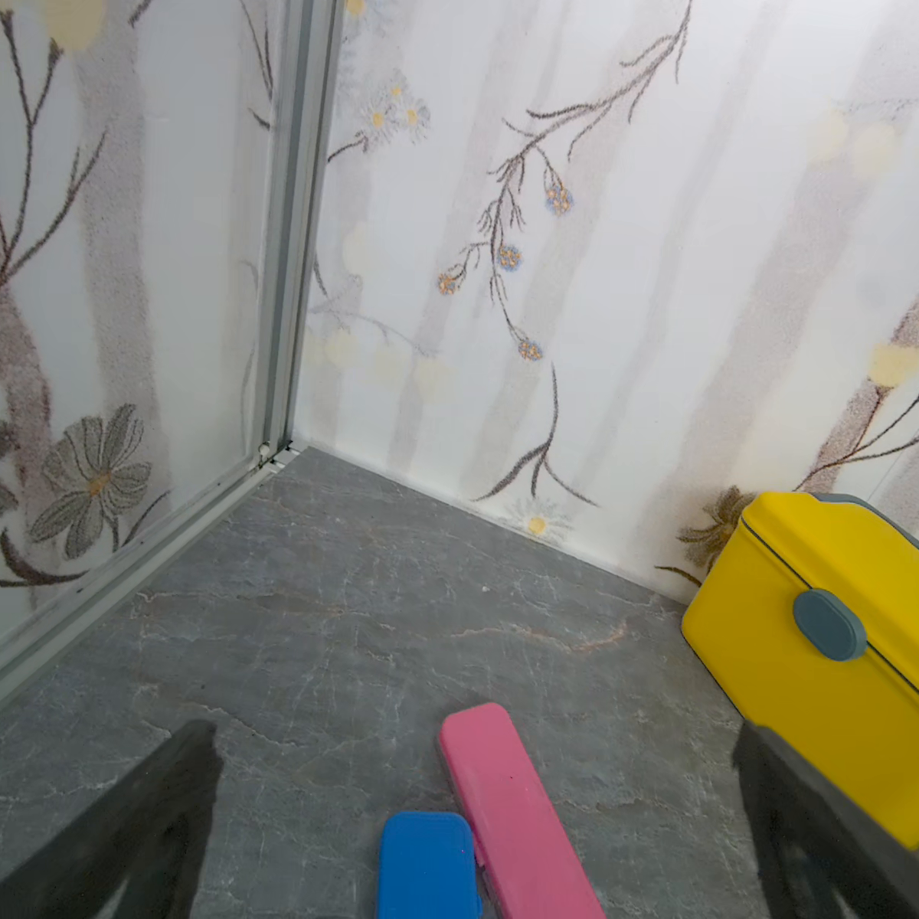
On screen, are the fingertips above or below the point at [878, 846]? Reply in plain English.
In the 2D image, the fingertips are above the point at [878, 846].
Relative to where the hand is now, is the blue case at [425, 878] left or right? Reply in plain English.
To center on the blue case at [425, 878], the arm must translate left.
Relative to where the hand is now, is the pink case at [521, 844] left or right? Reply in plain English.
To center on the pink case at [521, 844], the arm must translate right.
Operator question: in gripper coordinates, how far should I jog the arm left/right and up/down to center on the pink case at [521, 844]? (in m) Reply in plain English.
Aligning the claw with the pink case at [521, 844] in the gripper's own frame takes 0.025 metres right and 0.216 metres down.
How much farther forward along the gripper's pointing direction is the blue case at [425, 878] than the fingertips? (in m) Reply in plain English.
The remaining forward travel before the fingers are even with the blue case at [425, 878] is 0.075 metres.
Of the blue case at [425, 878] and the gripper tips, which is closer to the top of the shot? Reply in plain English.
The gripper tips are nearer the top of the shot than the blue case at [425, 878].
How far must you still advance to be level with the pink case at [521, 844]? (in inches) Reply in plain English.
Depth-wise, along the approach, the pink case at [521, 844] lies in front of the fingers by 3.8 inches.
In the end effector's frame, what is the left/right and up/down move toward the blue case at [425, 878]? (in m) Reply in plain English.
The in-plane displacement from the gripper axis to the blue case at [425, 878] amounts to 0.025 metres left and 0.201 metres down.
